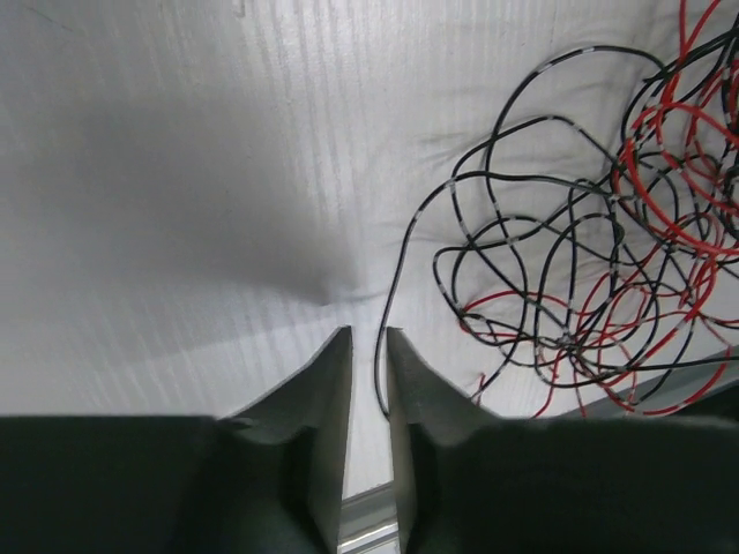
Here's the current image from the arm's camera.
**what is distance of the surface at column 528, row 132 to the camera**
14 centimeters

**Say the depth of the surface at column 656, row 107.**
15 centimeters

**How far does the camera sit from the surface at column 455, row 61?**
12 centimeters

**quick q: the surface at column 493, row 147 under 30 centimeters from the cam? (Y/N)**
Y

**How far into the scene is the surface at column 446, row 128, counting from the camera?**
13 centimeters

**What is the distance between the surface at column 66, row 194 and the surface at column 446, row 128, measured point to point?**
10 centimeters

